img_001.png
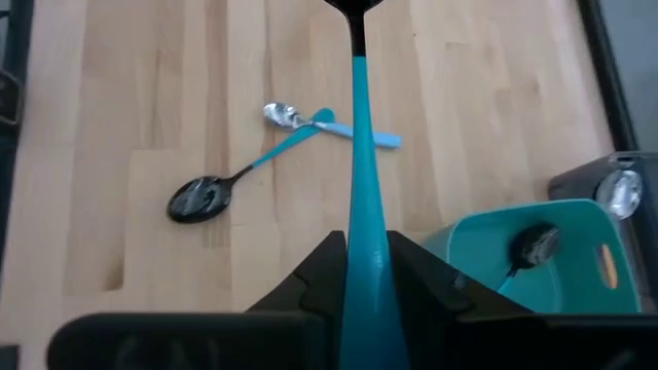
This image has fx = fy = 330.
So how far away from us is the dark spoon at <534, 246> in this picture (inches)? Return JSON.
{"answer_in": 14.8}
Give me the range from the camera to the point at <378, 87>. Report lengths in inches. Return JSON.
{"answer_in": 16.0}
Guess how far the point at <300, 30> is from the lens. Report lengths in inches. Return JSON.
{"answer_in": 15.6}
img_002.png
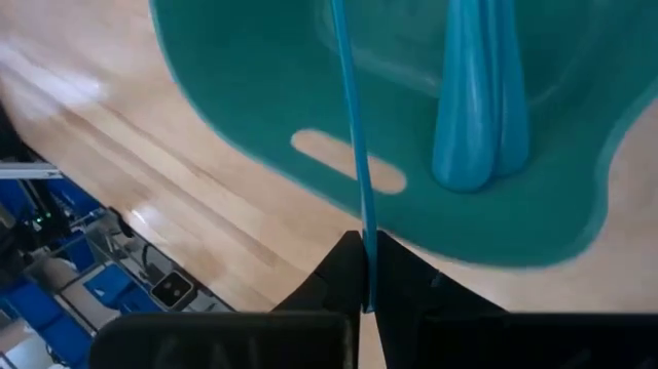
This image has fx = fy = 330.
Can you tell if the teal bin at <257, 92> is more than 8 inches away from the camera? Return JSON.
{"answer": false}
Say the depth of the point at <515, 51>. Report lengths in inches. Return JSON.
{"answer_in": 4.0}
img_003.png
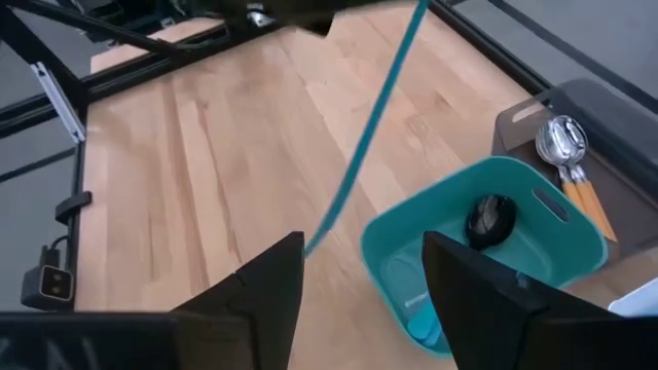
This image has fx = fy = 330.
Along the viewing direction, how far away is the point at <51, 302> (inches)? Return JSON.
{"answer_in": 16.6}
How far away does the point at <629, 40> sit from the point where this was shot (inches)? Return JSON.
{"answer_in": 66.3}
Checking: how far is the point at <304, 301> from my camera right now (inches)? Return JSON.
{"answer_in": 15.5}
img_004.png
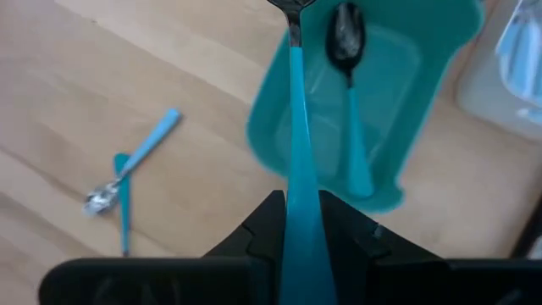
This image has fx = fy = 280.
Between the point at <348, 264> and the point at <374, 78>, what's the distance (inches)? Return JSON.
{"answer_in": 10.6}
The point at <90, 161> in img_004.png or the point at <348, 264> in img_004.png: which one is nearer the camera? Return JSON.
{"answer": "point at <348, 264> in img_004.png"}
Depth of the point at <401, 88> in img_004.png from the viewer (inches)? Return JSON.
{"answer_in": 11.7}
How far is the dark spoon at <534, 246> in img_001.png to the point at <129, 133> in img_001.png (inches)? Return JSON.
{"answer_in": 17.7}
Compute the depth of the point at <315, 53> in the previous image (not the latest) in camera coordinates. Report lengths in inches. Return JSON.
{"answer_in": 25.8}
